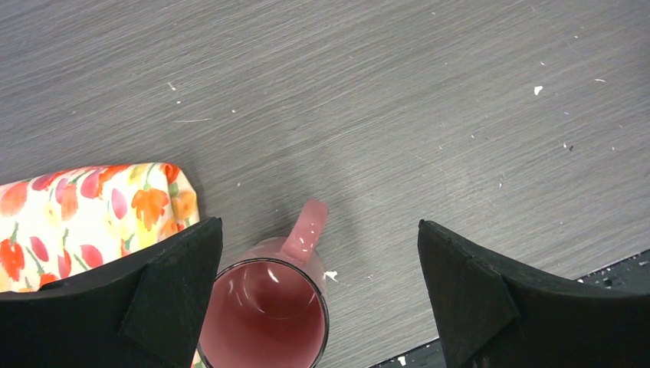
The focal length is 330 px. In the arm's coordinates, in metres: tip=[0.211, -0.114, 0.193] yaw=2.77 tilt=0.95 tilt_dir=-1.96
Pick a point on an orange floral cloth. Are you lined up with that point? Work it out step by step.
Orange floral cloth: at (84, 215)
Where the gripper would land if it went straight down: (318, 220)
Gap right in the image ≈ -0.199 m
Gap up in the image ≈ 0.004 m
Image right, in the arm's axes = (cos(yaw), sin(yaw)) = (cos(2.77), sin(2.77)) = (-0.932, 0.363)
Image up, in the arm's axes = (-sin(yaw), cos(yaw)) = (-0.363, -0.932)
Move = gap right × image right + gap up × image up = -0.199 × (-0.932, 0.363) + 0.004 × (-0.363, -0.932) = (0.184, -0.076) m
New position = tip + move = (0.211, -0.114) + (0.184, -0.076) = (0.395, -0.190) m
Distance to move = √(0.184² + (-0.076)²) = 0.199 m
Lined up (within 0.02 m)? 0.199 ≥ 0.02, so no
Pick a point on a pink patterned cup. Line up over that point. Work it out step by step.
Pink patterned cup: at (264, 330)
Where the gripper would land if it went straight down: (318, 220)
Gap right in the image ≈ -0.048 m
Gap up in the image ≈ -0.098 m
Image right, in the arm's axes = (cos(yaw), sin(yaw)) = (cos(2.77), sin(2.77)) = (-0.932, 0.363)
Image up, in the arm's axes = (-sin(yaw), cos(yaw)) = (-0.363, -0.932)
Move = gap right × image right + gap up × image up = -0.048 × (-0.932, 0.363) + (-0.098) × (-0.363, -0.932) = (0.080, 0.074) m
New position = tip + move = (0.211, -0.114) + (0.080, 0.074) = (0.291, -0.040) m
Distance to move = √(0.080² + 0.074²) = 0.109 m
Lined up before moving (within 0.02 m)? 0.109 ≥ 0.02, so no
